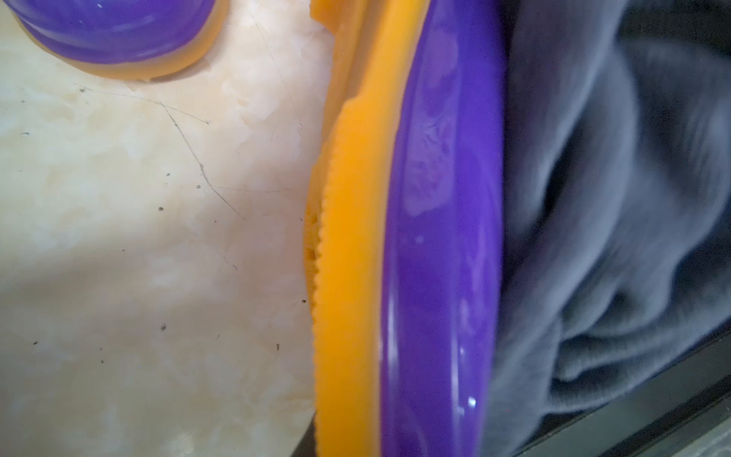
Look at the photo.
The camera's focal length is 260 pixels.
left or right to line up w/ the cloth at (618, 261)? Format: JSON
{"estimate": "right"}
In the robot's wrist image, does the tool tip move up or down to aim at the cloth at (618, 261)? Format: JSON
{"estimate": "up"}
